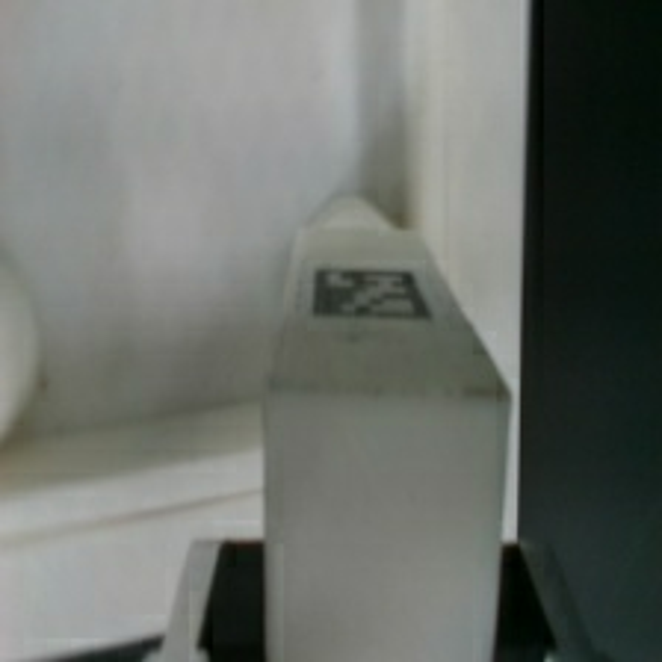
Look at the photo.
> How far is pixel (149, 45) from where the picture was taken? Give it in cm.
13.9 cm
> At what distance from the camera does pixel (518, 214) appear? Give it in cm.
12.8 cm
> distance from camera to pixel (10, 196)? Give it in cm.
14.0 cm
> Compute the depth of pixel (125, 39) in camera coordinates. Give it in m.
0.138 m
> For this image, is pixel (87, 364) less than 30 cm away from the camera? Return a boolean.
true
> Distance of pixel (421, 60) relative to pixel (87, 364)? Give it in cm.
11.4 cm
